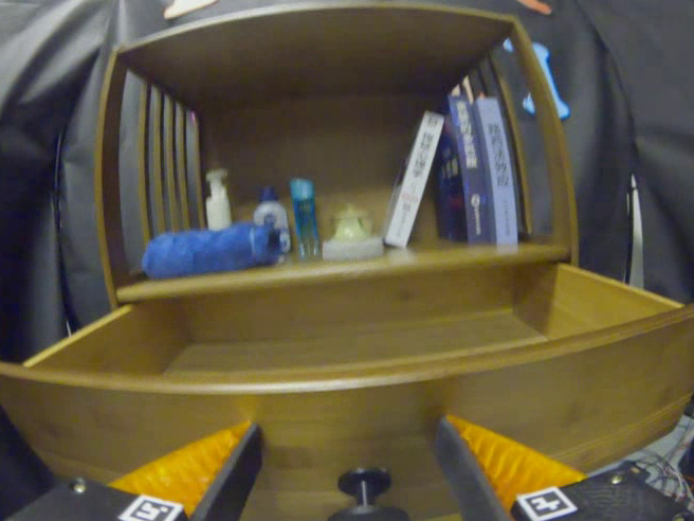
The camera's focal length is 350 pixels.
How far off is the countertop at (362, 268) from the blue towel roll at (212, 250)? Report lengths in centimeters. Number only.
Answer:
18.3
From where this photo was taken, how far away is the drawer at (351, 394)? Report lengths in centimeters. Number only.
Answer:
13.6
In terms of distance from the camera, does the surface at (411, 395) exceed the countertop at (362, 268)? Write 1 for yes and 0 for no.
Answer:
0
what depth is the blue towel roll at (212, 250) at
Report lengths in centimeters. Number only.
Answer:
39.2
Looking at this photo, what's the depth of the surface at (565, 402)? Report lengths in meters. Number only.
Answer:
0.142
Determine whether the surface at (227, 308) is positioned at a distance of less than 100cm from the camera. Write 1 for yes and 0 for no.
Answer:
1
